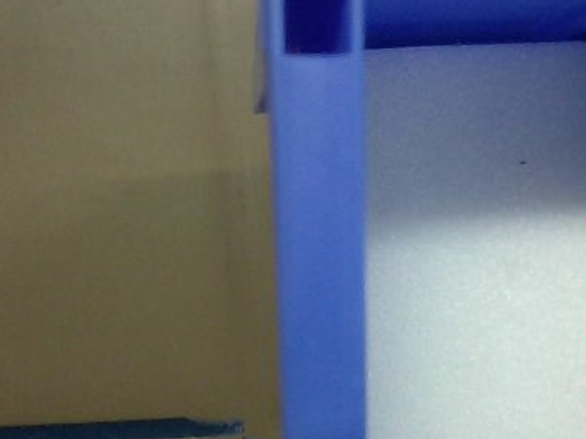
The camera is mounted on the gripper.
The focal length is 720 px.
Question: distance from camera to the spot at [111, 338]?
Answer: 30.9 cm

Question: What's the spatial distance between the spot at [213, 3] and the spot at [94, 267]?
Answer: 12.0 cm

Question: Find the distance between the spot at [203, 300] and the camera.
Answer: 30.8 cm

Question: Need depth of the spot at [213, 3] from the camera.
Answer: 29.7 cm

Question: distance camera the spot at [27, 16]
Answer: 29.8 cm

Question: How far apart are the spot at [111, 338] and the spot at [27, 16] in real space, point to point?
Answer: 13.7 cm

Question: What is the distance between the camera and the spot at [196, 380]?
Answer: 31.0 cm

